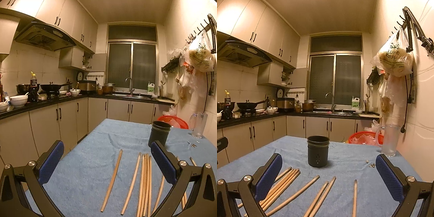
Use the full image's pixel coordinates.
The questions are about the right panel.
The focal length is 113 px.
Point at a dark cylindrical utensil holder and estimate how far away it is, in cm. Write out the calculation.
Pixel: (318, 150)
Endpoints: (307, 151), (328, 151)
Size in the image = 328 - 307 = 21 px
Actual size ≈ 7.3 cm
Depth = focal length · actual size / size in the image = 113 · 7.3 / 21 = 39.3 cm
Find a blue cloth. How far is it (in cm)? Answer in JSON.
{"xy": [349, 196], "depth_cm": 24.0}
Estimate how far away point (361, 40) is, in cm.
188.9
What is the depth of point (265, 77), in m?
1.511
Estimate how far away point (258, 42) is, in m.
0.977
